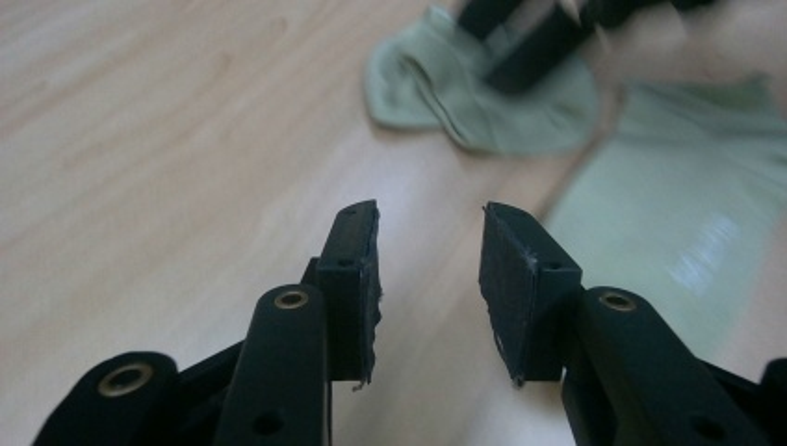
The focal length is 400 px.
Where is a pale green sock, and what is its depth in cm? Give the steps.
Pixel: (427, 91)
Edges: (372, 56), (594, 117)
Span in pixels = √((594 - 372)² + (117 - 56)²) = 230 px
Physical span ≈ 12.2 cm
Distance = focal length × physical span / span in pixels = 400 × 12.2 / 230 = 21.2 cm
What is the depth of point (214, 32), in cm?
23.7
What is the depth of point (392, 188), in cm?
18.0
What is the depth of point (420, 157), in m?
0.19
